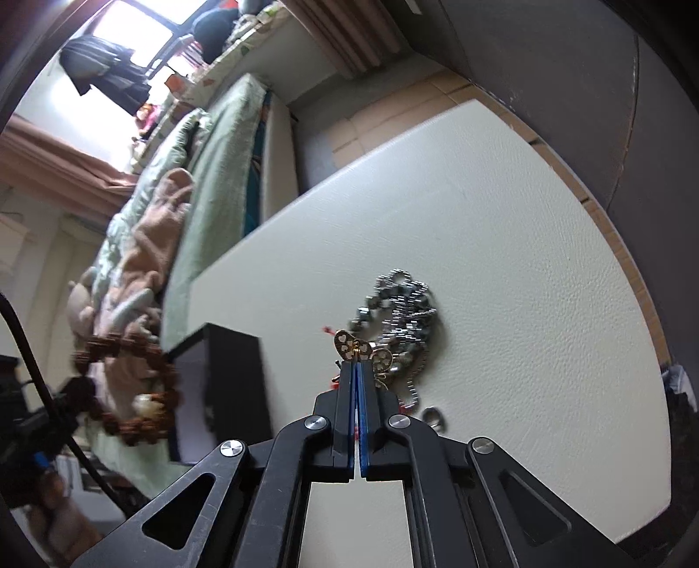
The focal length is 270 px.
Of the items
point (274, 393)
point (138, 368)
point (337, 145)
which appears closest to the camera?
point (274, 393)

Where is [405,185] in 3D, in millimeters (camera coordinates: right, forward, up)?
(42, 200, 93)

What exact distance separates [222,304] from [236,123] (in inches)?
28.54

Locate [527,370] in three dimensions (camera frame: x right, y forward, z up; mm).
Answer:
(94, 119, -38)

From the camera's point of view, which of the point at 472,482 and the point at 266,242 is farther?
the point at 266,242

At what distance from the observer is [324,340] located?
19.9 cm

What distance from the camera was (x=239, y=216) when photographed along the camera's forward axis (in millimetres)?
533

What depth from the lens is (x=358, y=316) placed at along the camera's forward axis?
0.185 m

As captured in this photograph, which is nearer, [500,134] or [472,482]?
[472,482]

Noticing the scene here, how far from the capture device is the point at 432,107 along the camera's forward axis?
81.3 cm

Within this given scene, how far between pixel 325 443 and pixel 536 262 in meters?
0.145

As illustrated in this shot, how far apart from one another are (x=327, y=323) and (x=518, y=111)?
0.914m

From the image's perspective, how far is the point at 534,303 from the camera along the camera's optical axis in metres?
0.126

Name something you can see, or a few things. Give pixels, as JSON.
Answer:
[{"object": "gold butterfly charm", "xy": [359, 348]}]

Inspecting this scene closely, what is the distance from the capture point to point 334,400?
94 millimetres

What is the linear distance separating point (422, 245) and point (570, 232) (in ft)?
0.336

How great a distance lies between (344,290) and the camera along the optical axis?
20.2 cm

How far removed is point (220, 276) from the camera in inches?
12.27
